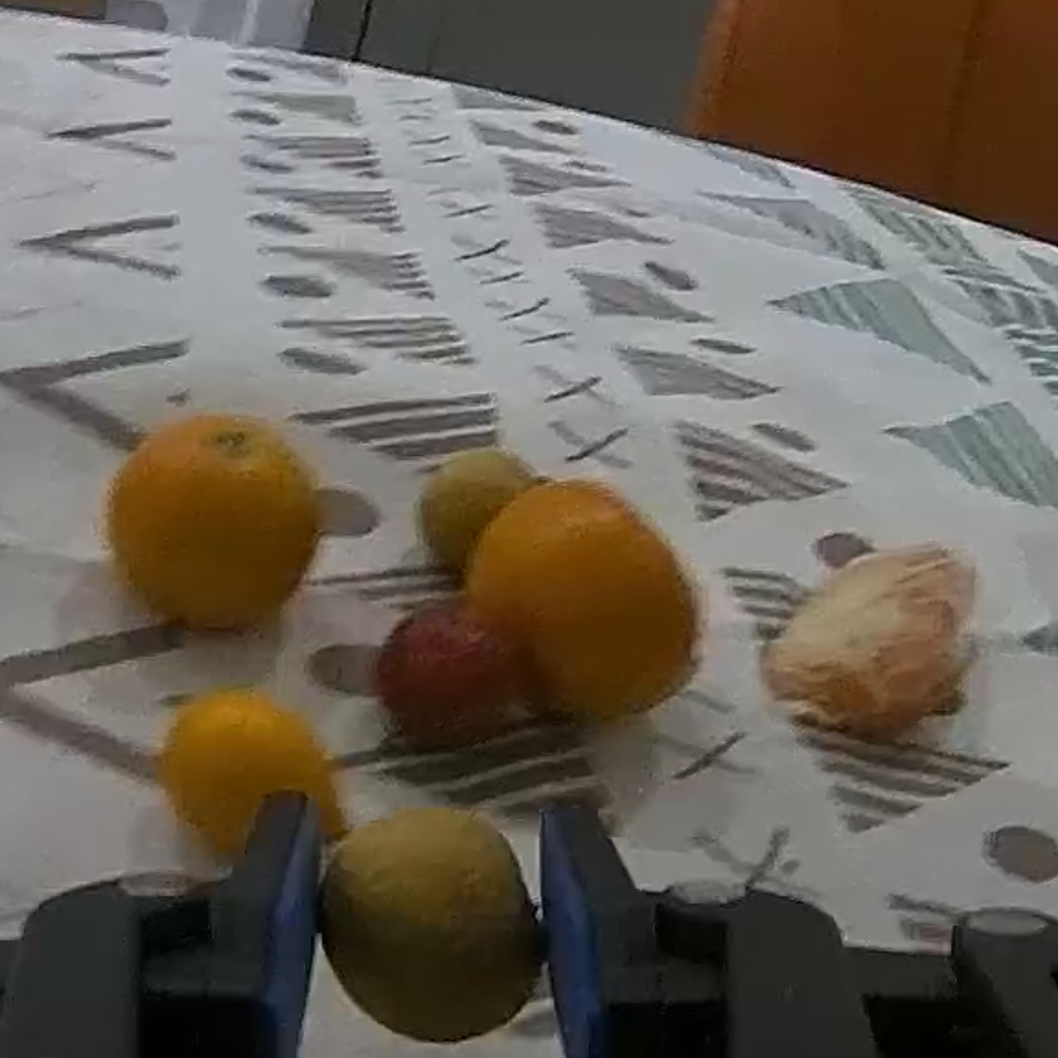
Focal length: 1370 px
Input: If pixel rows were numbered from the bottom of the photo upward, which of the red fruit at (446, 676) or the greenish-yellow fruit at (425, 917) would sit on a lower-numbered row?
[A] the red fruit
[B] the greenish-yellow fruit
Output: B
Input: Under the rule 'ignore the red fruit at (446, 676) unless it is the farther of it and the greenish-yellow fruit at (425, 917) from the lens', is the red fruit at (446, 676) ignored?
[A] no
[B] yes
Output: A
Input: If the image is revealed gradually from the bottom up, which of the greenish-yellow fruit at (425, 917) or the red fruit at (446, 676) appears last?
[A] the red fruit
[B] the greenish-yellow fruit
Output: A
